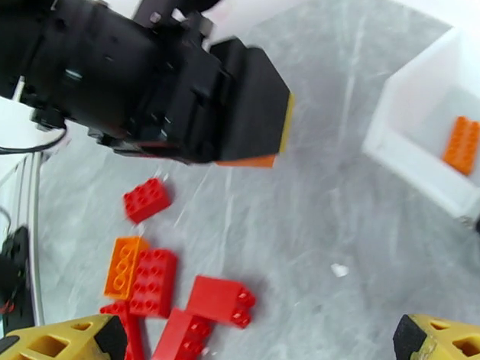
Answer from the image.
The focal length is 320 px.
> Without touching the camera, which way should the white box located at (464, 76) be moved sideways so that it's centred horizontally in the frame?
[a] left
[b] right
[a]
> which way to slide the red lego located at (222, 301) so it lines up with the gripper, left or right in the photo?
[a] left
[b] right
[b]
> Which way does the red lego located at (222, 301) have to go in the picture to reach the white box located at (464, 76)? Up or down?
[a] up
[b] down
[a]
